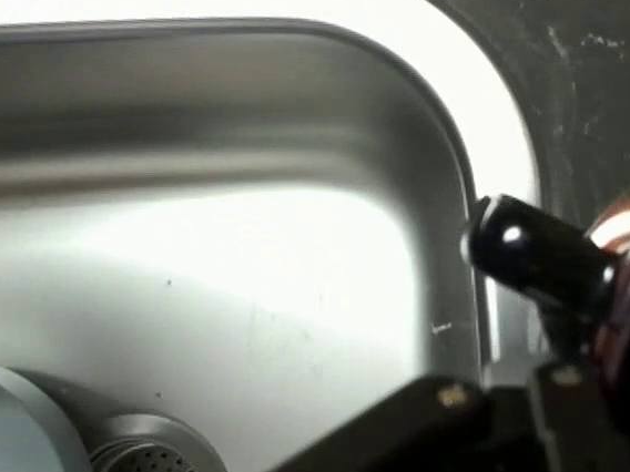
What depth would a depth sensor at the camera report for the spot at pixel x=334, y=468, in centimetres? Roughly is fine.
10
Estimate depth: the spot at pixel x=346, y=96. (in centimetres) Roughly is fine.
41
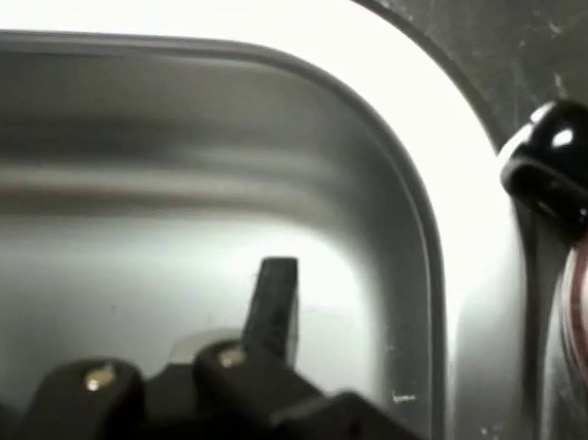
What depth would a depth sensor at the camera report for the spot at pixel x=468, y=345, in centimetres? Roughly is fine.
23
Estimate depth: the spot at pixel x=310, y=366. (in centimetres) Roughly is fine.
38
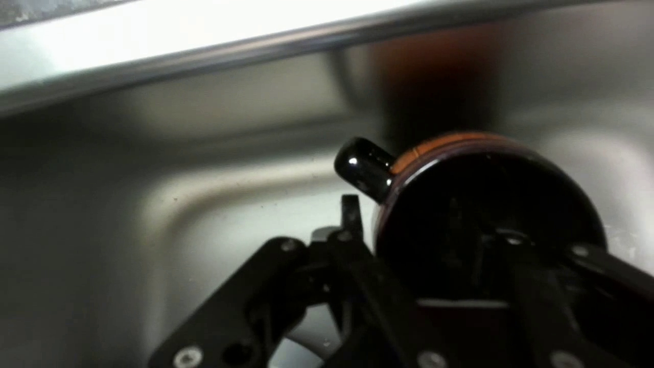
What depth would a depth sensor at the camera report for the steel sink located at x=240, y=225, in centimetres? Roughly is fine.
27
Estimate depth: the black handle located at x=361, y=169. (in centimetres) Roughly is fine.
17
